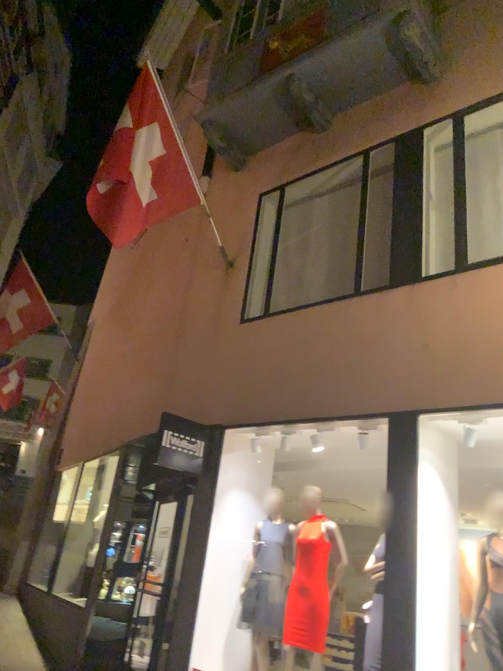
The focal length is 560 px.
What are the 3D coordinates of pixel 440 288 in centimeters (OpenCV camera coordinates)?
(148, -31, 435)

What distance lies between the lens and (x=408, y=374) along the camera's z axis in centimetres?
422

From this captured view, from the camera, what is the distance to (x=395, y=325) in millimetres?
4453

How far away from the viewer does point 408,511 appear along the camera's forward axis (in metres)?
3.86

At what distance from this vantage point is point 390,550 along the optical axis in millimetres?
3770

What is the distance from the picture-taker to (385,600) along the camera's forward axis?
144 inches

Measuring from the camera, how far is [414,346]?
4.27 meters

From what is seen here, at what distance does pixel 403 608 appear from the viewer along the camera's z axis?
11.7 feet

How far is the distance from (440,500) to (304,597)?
1311 millimetres

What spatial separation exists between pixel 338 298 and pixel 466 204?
1.30m

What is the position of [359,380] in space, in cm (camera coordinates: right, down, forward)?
(87, 41, 448)

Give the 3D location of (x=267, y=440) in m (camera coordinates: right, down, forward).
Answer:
(0.15, 1.00, 4.97)

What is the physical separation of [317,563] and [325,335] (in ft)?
6.06

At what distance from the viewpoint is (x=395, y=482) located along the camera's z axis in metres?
3.97

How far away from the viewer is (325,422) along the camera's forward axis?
457cm
